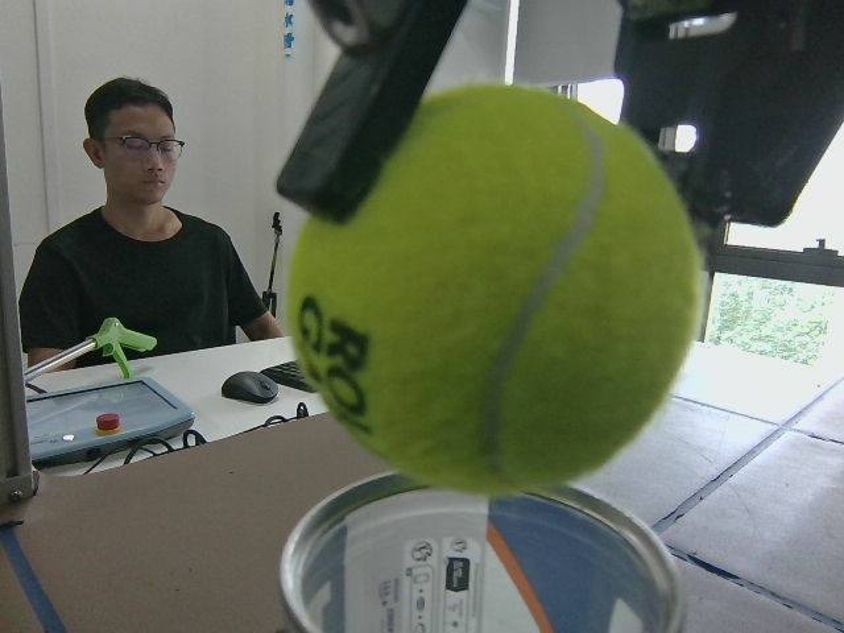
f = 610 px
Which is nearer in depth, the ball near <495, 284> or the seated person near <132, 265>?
The ball is closer.
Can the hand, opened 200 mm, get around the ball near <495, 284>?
Yes
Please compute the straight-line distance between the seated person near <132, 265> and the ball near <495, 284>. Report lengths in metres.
They're about 1.470 m apart.
